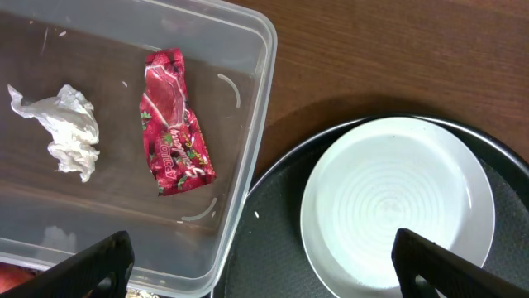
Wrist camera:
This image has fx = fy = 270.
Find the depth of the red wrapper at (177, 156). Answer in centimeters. 25.1
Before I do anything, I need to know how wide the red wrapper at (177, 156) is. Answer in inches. 1.9
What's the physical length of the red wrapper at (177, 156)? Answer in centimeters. 13.0
